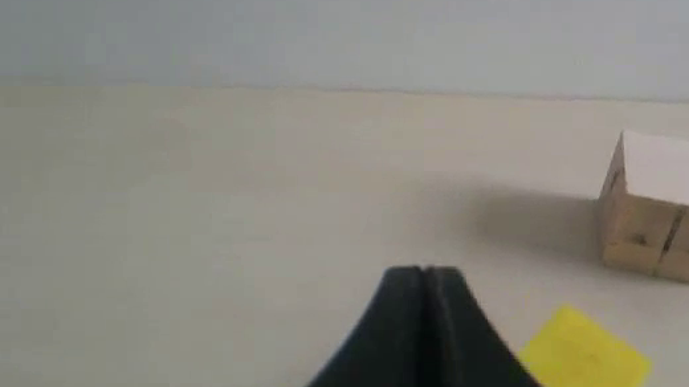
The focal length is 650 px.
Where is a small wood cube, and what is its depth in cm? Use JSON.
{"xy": [669, 200], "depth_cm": 45.6}
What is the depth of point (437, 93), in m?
0.677
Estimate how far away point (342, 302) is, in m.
0.459
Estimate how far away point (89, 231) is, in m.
0.492
